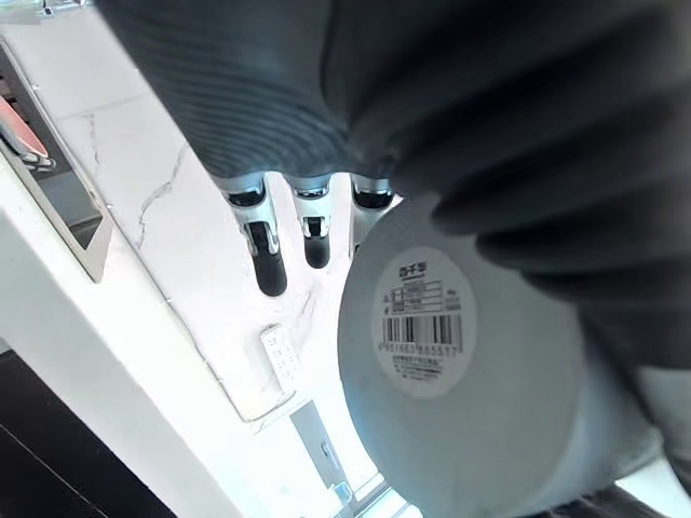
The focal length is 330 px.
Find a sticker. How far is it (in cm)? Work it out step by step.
Position in the image: (423, 315)
Endpoints: (423, 247), (423, 397)
Size in pixels = 397 - 247 = 150 px
Real size ≈ 3.9 cm
Depth = focal length · real size / size in pixels = 330 · 3.9 / 150 = 8.6 cm
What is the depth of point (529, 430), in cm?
6.2
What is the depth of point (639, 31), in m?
0.034
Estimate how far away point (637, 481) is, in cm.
8.2
